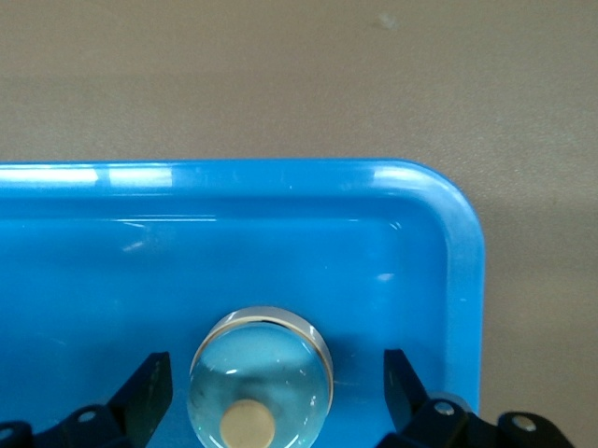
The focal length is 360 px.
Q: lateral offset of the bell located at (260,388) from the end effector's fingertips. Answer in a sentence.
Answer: Centering the tool tip on the bell located at (260,388) calls for a sideways translation of 0.5 centimeters left.
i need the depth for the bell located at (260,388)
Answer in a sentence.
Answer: Measured from the camera, the bell located at (260,388) is 13.5 centimeters away.
